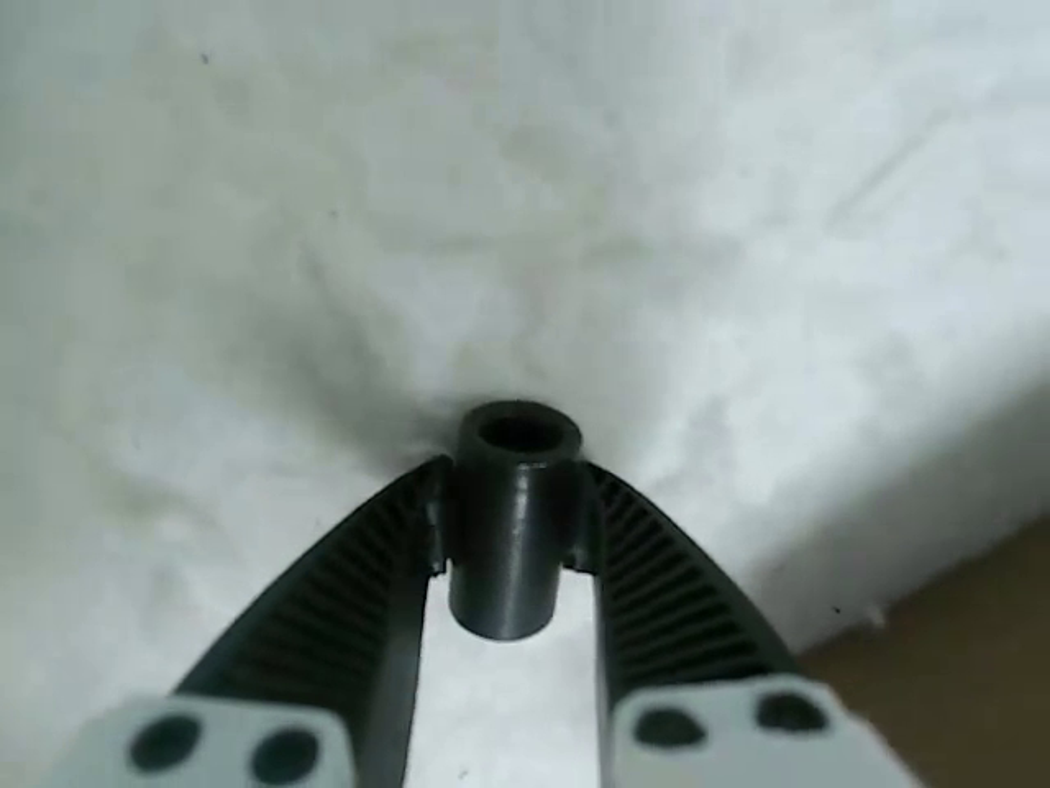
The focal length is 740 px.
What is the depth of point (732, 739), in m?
0.073
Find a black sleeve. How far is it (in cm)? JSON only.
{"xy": [512, 531], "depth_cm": 12.1}
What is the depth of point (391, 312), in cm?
12.9
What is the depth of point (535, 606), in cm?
13.1
